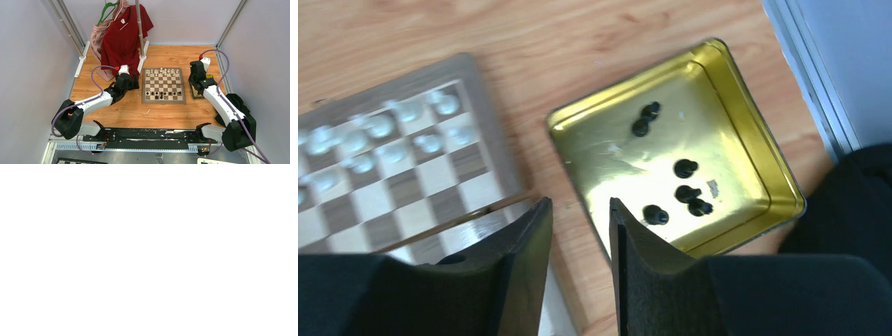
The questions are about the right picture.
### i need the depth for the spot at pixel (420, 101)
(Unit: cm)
27.5 cm

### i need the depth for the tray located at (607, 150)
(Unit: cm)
29.9 cm

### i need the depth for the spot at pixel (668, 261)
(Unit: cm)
7.3 cm

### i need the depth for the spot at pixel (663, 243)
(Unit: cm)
8.9 cm

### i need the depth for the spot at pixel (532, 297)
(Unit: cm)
10.3 cm

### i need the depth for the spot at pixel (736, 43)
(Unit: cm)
31.3 cm

